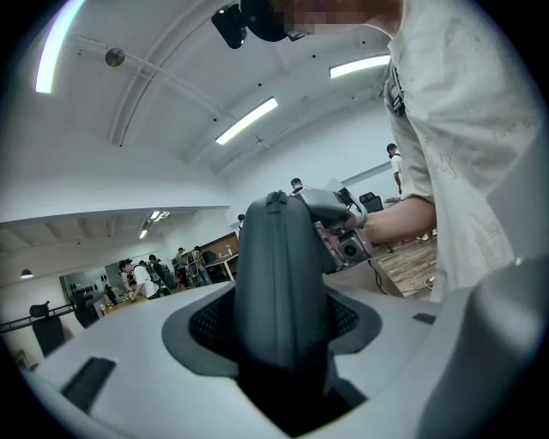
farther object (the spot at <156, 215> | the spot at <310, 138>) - The spot at <156, 215>
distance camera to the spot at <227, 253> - 4.2m
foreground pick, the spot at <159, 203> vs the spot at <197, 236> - The spot at <159, 203>
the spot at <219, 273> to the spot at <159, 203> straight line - 3.5m
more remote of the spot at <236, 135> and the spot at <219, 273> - The spot at <219, 273>
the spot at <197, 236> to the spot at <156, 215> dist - 1.7m
